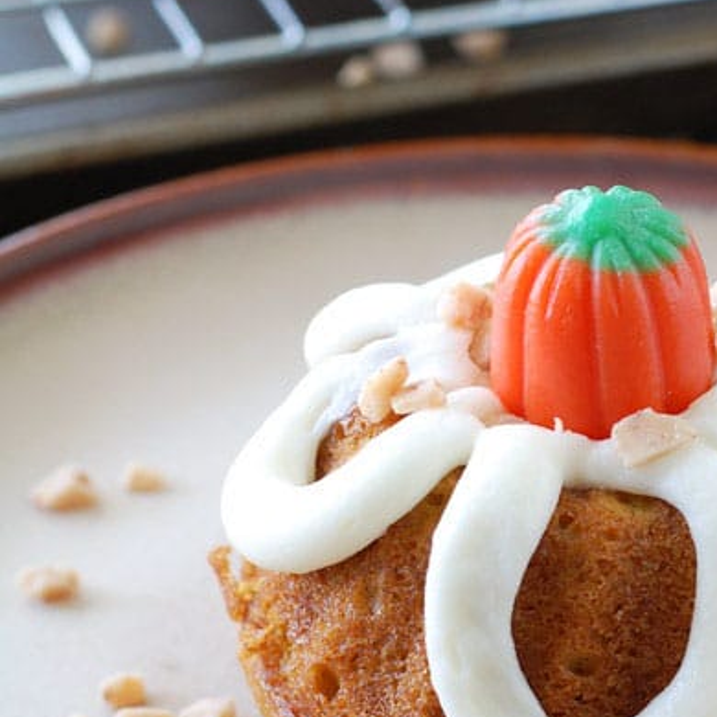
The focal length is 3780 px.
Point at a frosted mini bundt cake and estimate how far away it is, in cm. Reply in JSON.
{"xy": [567, 546], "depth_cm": 35.2}
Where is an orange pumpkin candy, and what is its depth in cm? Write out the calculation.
Location: (600, 313)
Edges: (574, 431), (629, 190)
Apparent size = sqrt((629 - 574)^2 + (431 - 190)^2) = 247 px
True size ≈ 2.3 cm
Distance from the camera = focal length * true size / apparent size = 3780 * 2.3 / 247 = 35.2 cm
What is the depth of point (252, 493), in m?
0.36
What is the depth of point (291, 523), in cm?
35.6
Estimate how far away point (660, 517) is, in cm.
35.3
